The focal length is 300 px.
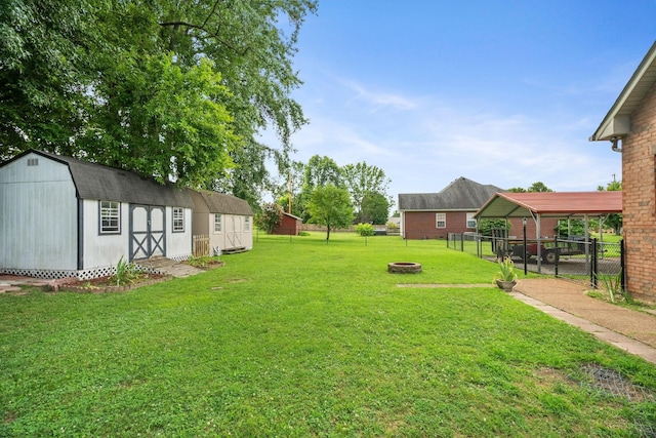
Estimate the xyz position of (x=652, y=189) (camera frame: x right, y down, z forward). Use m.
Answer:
(6.92, -0.63, 6.40)

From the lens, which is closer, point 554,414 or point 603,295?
point 554,414

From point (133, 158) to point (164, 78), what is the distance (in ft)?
11.3

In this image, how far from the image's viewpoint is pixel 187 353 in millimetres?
4086

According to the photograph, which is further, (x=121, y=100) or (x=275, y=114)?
(x=275, y=114)

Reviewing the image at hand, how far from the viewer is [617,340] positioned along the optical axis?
4.53 meters

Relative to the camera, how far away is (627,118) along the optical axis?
6961mm

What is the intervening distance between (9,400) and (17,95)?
1282 cm

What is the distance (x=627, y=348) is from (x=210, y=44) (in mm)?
19638

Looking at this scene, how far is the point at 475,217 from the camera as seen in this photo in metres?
17.7

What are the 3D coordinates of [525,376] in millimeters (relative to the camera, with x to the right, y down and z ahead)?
(2256, 1805, 3432)

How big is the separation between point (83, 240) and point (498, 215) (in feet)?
62.3

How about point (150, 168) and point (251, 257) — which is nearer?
point (150, 168)

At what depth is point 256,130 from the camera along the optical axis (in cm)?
2102

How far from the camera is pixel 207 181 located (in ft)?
51.0

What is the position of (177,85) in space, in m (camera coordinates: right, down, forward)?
(-6.00, -5.33, 12.00)

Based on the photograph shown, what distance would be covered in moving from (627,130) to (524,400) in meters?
7.48

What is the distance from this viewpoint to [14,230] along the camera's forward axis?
9.71 m

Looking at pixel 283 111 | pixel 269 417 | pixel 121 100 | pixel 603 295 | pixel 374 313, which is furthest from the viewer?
pixel 283 111

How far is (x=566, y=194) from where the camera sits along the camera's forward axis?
1330cm

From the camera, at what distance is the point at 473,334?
4.74m

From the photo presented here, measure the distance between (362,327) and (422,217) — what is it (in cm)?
2897

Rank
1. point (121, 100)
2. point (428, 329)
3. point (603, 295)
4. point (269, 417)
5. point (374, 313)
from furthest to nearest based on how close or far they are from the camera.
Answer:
point (121, 100) → point (603, 295) → point (374, 313) → point (428, 329) → point (269, 417)
